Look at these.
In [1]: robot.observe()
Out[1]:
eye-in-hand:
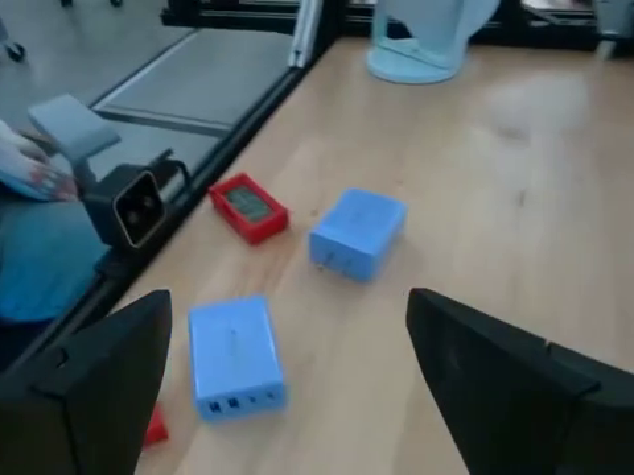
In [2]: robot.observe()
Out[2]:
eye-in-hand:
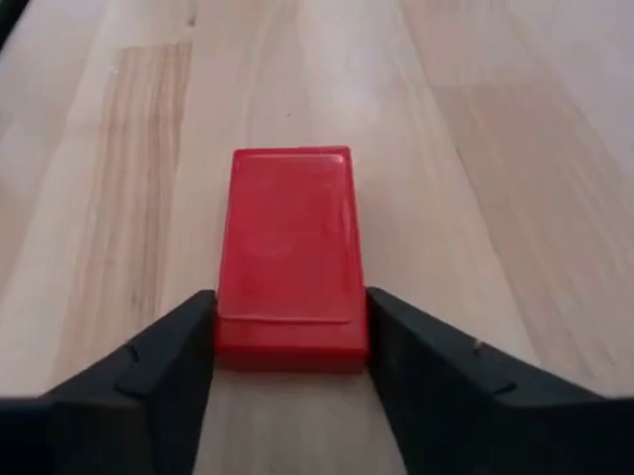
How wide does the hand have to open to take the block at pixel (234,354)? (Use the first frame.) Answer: About 44 mm
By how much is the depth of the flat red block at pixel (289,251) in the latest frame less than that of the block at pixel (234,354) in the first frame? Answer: 119 mm
